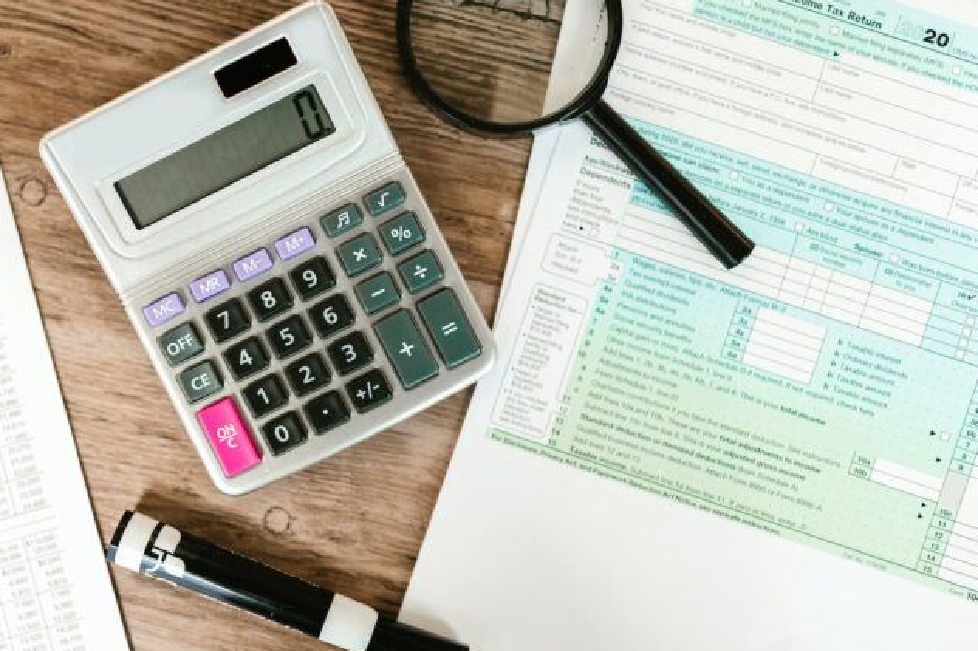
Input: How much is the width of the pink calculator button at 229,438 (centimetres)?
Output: 1.4 centimetres.
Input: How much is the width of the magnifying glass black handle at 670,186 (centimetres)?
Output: 1.2 centimetres.
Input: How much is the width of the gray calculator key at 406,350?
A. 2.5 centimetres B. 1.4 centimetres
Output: B
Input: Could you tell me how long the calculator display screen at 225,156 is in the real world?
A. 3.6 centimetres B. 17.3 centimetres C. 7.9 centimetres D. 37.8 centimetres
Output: C
